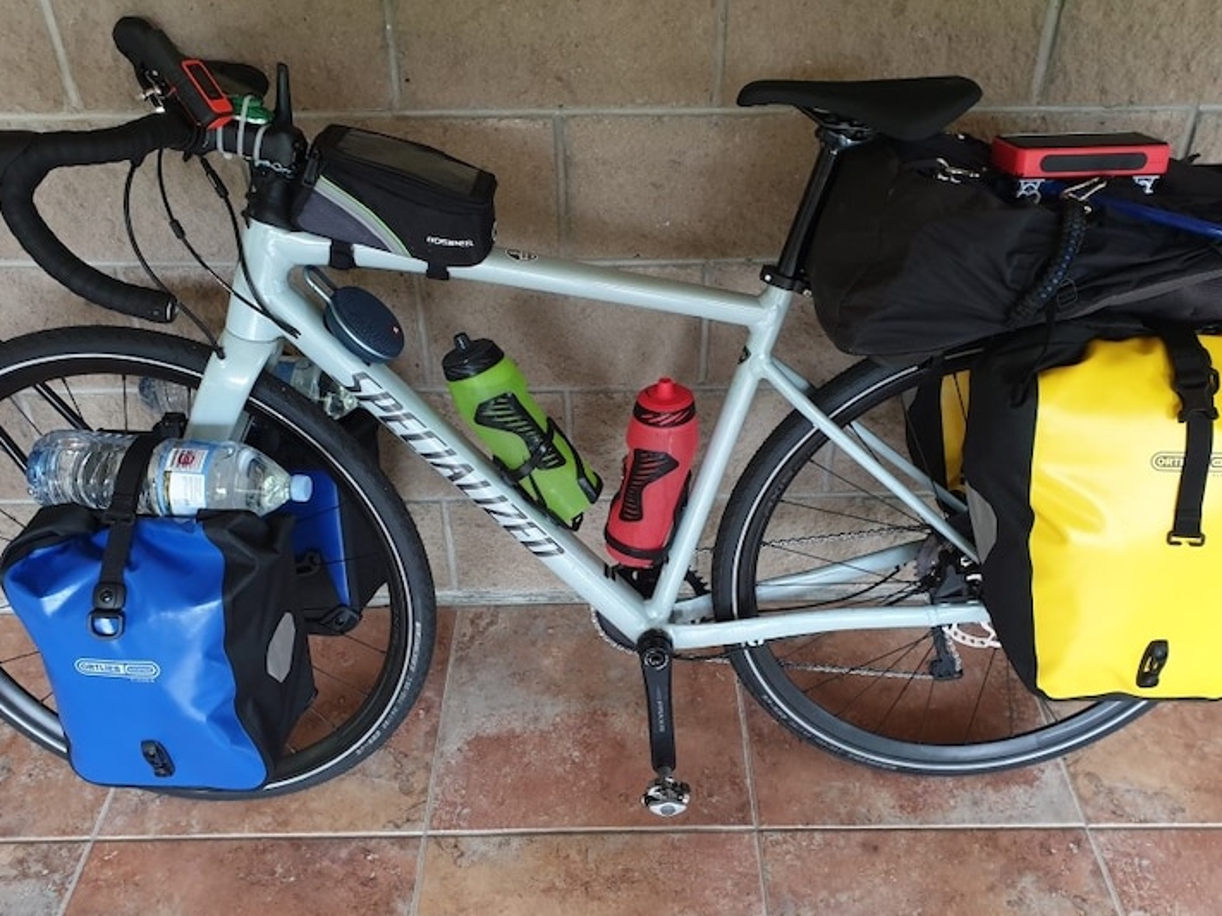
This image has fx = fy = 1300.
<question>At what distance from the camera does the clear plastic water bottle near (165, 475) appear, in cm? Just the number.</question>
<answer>148</answer>
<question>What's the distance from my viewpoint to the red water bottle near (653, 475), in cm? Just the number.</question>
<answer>160</answer>
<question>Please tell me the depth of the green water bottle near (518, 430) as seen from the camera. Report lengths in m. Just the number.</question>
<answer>1.57</answer>
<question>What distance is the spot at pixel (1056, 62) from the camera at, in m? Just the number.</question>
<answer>1.62</answer>
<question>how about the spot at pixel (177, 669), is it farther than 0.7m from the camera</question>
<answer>Yes</answer>
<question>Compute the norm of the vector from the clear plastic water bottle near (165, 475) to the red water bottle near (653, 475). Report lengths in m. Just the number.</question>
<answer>0.57</answer>
